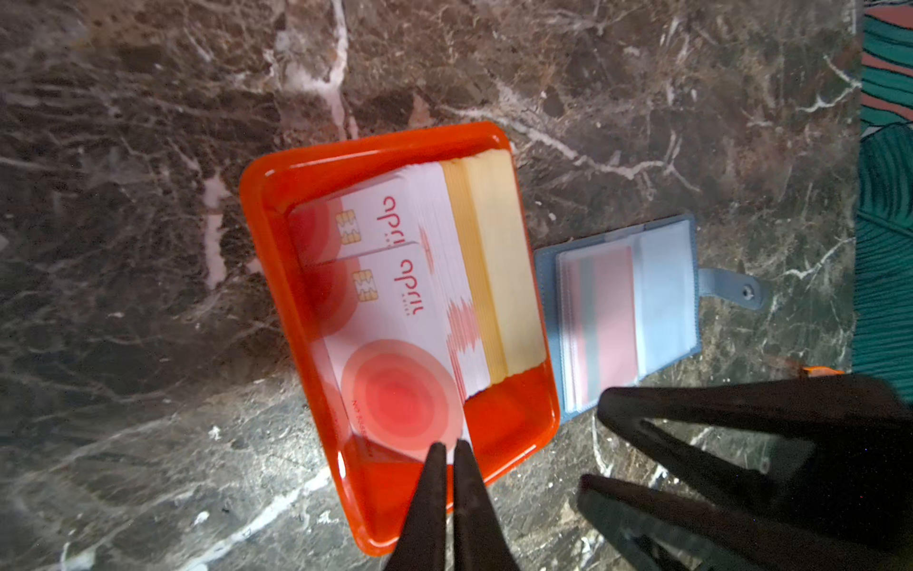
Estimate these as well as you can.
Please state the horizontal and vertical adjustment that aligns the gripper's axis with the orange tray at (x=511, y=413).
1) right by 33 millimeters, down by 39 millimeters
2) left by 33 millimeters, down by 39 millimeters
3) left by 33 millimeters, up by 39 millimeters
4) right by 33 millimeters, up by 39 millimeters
1) right by 33 millimeters, down by 39 millimeters
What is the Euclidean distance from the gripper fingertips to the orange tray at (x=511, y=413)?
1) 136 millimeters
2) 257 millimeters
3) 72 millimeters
3) 72 millimeters
